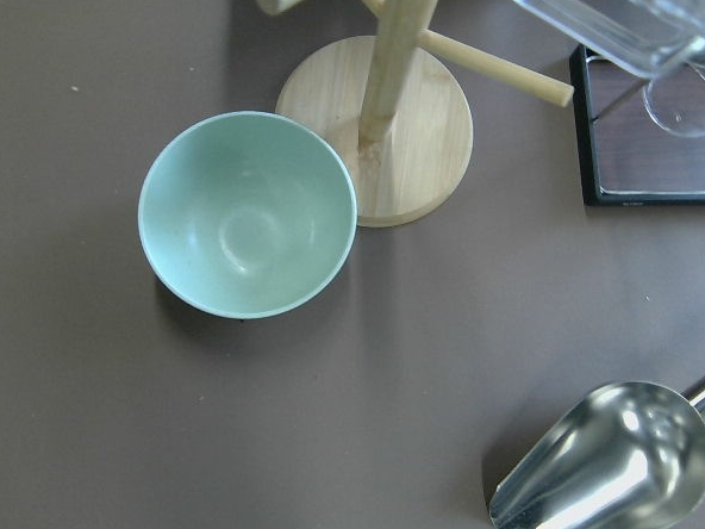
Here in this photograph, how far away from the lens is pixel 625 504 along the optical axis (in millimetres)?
359

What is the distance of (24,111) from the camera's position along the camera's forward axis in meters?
0.399

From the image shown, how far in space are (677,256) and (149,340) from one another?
15.49 inches

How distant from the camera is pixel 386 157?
0.404 metres

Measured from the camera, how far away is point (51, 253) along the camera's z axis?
38.3cm

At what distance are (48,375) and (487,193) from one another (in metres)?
0.335

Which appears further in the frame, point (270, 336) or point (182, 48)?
point (182, 48)

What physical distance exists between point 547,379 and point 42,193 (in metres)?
0.382

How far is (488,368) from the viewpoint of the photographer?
39.2cm

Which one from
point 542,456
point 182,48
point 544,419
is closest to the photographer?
point 542,456

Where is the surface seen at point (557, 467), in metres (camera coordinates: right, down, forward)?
(0.134, 0.133, 0.360)

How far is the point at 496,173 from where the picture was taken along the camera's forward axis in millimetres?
420

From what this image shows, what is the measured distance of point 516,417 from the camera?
38.7cm

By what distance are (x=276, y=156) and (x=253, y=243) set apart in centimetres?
6.3

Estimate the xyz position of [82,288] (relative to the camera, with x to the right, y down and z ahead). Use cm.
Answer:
(-18.6, 1.7, 38.0)

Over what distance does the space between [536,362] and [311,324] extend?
16.4cm

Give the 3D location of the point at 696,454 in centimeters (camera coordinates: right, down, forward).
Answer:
(22.0, 12.2, 35.2)

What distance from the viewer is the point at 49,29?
41.2 cm

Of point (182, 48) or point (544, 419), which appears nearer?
point (544, 419)

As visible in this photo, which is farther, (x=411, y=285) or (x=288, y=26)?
(x=288, y=26)

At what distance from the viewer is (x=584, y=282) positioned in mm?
409

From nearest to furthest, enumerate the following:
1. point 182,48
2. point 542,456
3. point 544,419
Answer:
point 542,456 → point 544,419 → point 182,48

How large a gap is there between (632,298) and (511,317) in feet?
0.312
